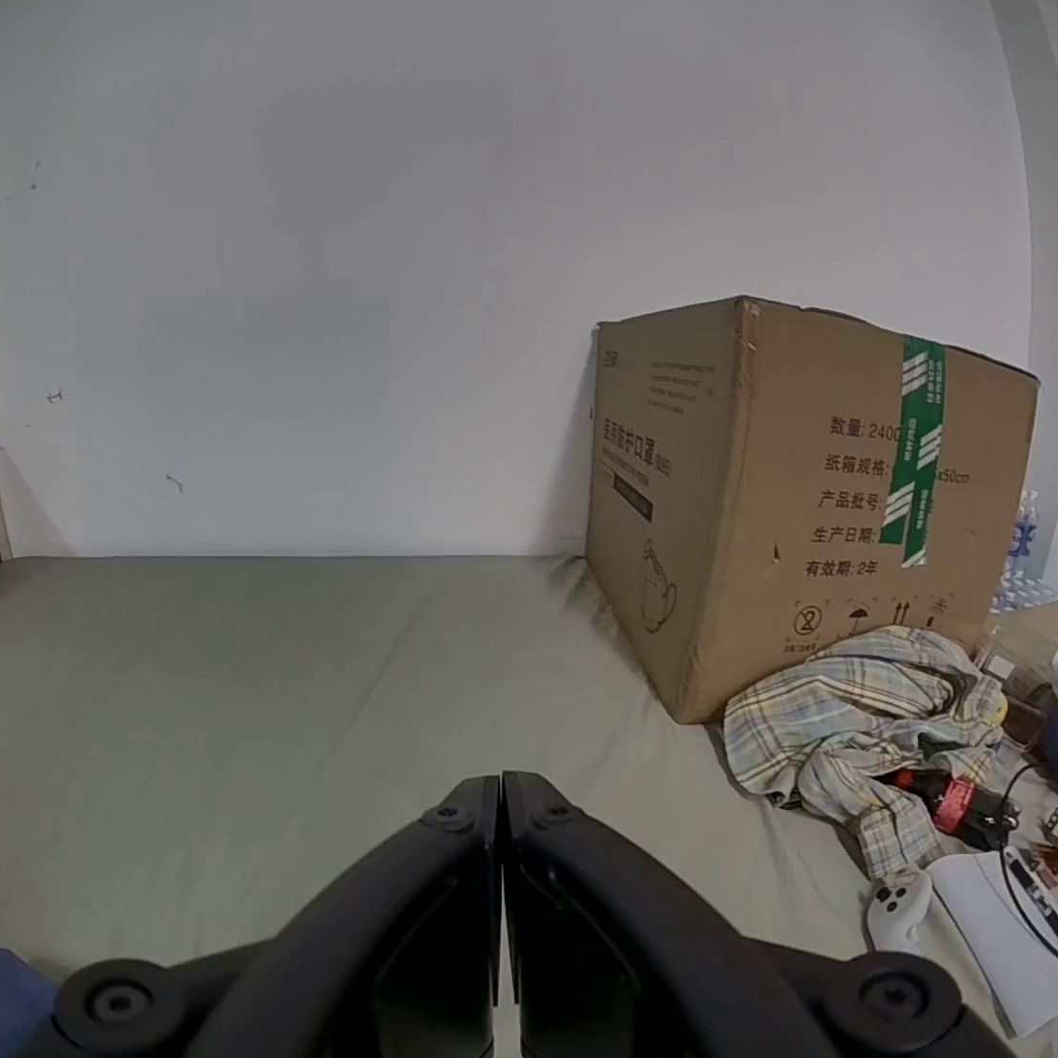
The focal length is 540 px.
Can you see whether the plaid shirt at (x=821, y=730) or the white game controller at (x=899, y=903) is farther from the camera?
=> the plaid shirt
